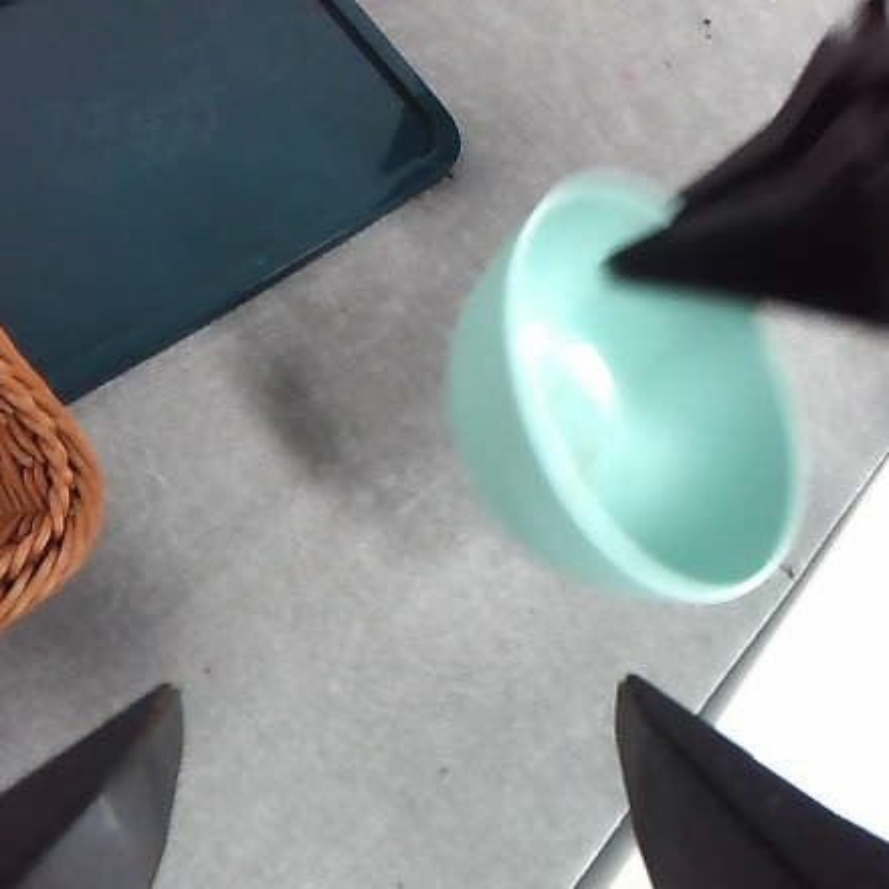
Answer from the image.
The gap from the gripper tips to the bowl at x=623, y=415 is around 9 inches.
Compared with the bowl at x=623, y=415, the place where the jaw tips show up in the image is lower.
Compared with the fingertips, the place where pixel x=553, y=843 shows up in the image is lower.
